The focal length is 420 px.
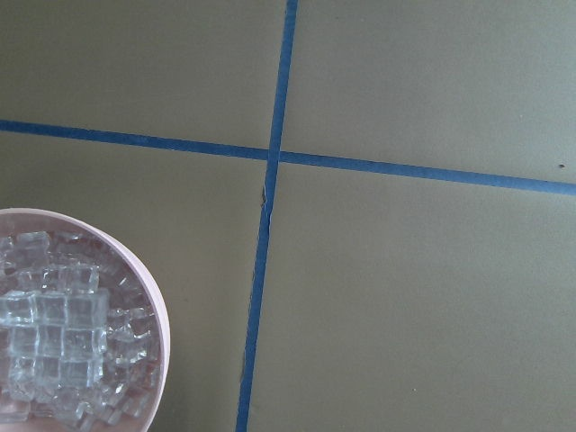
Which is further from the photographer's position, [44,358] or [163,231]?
[163,231]

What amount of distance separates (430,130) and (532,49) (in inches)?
4.73

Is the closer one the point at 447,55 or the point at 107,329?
the point at 107,329

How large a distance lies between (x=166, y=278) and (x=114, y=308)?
0.059 meters

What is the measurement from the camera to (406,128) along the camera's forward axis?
0.380 meters

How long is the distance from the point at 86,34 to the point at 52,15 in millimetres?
37

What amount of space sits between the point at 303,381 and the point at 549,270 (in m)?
0.245

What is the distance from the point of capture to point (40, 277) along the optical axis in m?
0.326

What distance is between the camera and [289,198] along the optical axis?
1.247ft

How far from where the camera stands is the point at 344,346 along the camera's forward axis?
0.377 m

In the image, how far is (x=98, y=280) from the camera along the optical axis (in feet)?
1.078

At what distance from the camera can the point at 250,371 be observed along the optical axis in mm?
377

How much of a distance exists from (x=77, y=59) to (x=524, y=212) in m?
0.433

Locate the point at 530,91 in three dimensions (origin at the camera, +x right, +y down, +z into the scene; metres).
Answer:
(0.221, -0.113, 0.380)

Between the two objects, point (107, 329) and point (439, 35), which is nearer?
point (107, 329)

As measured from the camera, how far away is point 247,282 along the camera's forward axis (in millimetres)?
379

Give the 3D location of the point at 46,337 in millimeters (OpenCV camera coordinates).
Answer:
(-187, 94, 319)

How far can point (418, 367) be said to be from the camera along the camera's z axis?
376 millimetres

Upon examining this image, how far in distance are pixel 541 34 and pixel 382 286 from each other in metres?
0.274

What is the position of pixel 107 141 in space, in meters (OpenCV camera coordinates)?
(-0.166, -0.067, 0.382)

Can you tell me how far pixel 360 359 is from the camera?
0.377m
